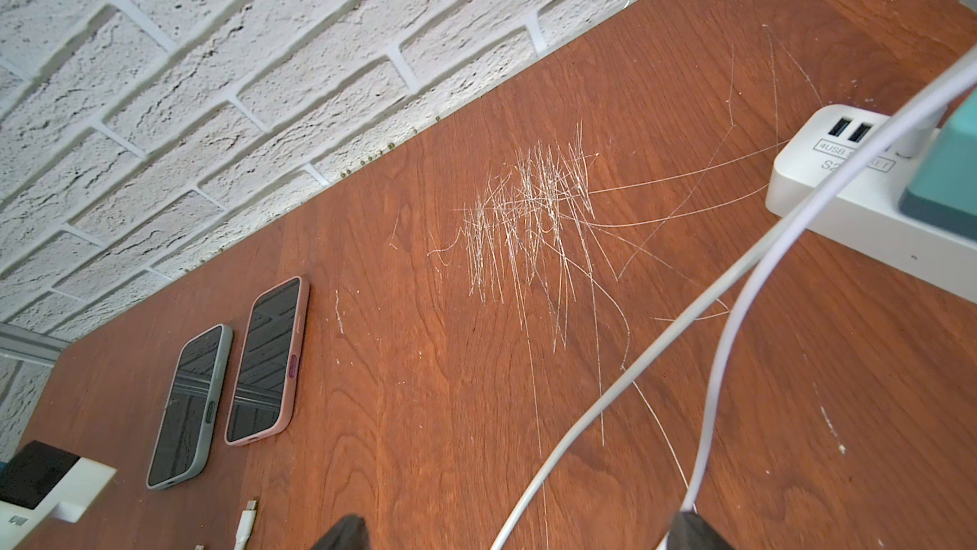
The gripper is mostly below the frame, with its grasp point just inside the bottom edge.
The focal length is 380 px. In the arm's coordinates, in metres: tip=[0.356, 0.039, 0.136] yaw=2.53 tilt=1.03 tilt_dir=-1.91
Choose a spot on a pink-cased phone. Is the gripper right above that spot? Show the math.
Pink-cased phone: at (265, 364)
Going straight down, the gripper lands at: (626, 542)
Error right in the picture ≈ -0.325 m
Error up in the picture ≈ 0.141 m
Picture right, in the arm's axes = (cos(yaw), sin(yaw)) = (cos(2.53), sin(2.53)) = (-0.819, 0.574)
Picture up, in the arm's axes = (-sin(yaw), cos(yaw)) = (-0.574, -0.819)
Move = error right * picture right + error up * picture up = -0.325 * (-0.819, 0.574) + 0.141 * (-0.574, -0.819) = (0.185, -0.302) m
Target = tip + move = (0.356, 0.039) + (0.185, -0.302) = (0.541, -0.263) m
Length of the move = sqrt(0.185^2 + (-0.302)^2) = 0.354 m
Lined up (within 0.02 m)? 0.354 >= 0.02, so no
